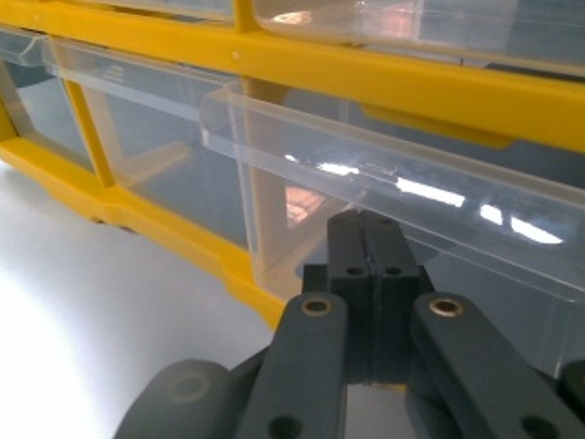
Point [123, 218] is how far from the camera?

Maybe 0.226 m.

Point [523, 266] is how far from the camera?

Maybe 0.066 m.

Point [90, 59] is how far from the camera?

Maybe 0.169 m.

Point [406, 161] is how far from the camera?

Maybe 0.076 m.

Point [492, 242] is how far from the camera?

Maybe 0.069 m.

